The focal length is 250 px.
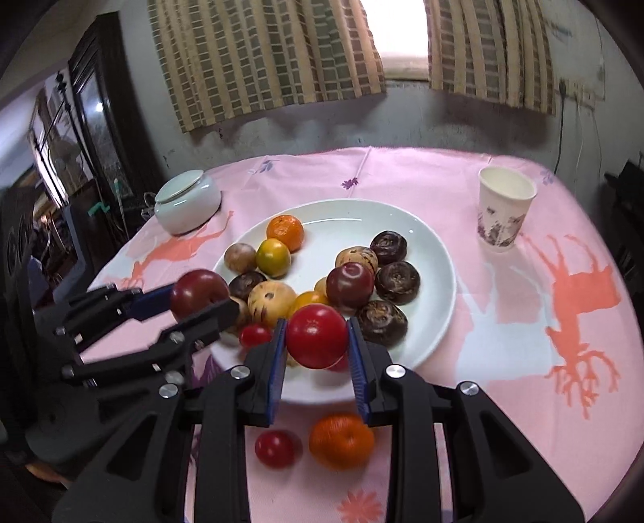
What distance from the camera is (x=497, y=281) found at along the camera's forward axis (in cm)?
21.0

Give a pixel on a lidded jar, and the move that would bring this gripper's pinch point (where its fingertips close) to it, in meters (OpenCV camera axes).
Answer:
(187, 201), offset (-0.228, -0.142, 0.249)

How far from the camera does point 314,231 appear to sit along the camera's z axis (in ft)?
1.033

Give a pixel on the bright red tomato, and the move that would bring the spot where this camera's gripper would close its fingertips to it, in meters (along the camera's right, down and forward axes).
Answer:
(317,336), offset (-0.002, -0.005, -0.026)

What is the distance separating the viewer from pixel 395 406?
6.3 cm

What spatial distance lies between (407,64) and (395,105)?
0.567ft

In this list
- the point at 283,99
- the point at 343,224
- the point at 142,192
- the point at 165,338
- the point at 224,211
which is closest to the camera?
the point at 165,338

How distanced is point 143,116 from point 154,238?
118.2 centimetres

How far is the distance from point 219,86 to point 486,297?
1.094m

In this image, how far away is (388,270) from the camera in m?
0.225

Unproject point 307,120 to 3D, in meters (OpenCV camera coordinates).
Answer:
(-0.045, -0.562, 0.863)

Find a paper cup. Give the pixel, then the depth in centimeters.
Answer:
[505,209], 19.3 centimeters

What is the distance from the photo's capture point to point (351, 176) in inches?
15.95

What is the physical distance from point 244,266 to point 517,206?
11.65 inches

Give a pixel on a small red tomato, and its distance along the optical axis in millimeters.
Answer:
[277,447], 136 millimeters

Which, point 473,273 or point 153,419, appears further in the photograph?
point 473,273

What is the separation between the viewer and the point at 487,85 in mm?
445

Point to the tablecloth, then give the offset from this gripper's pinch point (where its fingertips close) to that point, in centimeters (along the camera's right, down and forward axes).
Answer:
[503,342], offset (16.3, 3.4, 3.6)

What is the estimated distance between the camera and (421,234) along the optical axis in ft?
0.821

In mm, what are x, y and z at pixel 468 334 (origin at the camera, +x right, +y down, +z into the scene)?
(133, 64, 184)

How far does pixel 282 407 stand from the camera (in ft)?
0.581

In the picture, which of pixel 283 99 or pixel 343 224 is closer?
pixel 343 224
